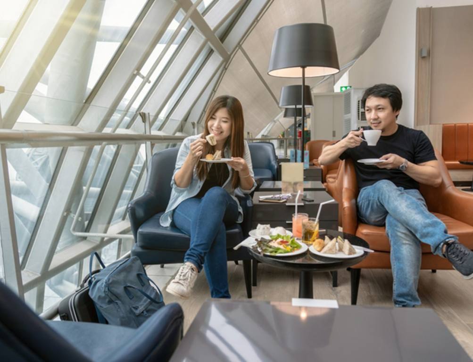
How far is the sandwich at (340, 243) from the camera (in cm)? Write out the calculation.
Endpoints: (339, 235), (339, 251)
Physical size ≈ 6.3 cm
Apparent size = 251 − 235 = 16 px
Focal length ≈ 400 px
Depth = focal length × physical size / apparent size = 400 × 6.3 / 16 = 157.5 cm
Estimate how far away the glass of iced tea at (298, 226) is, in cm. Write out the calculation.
Endpoints: (304, 213), (295, 237)
Physical size ≈ 11.8 cm
Apparent size = √((304 − 295)² + (237 − 213)²) = 26 px
Depth = focal length × physical size / apparent size = 400 × 11.8 / 26 = 181.5 cm
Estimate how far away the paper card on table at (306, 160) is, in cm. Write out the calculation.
Endpoints: (306, 150), (306, 169)
Physical size ≈ 19.8 cm
Apparent size = 169 − 150 = 19 px
Depth = focal length × physical size / apparent size = 400 × 19.8 / 19 = 416.8 cm
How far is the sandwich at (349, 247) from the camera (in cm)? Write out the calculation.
Endpoints: (343, 239), (355, 253)
Physical size ≈ 7.0 cm
Apparent size = √((355 − 343)² + (253 − 239)²) = 18 px
Depth = focal length × physical size / apparent size = 400 × 7.0 / 18 = 155.6 cm
